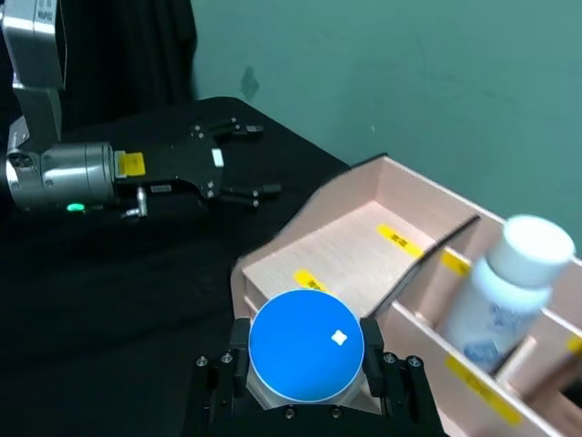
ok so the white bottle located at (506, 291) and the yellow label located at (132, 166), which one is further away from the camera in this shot The yellow label.
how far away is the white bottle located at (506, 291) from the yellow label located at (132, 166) Approx. 30.2cm.
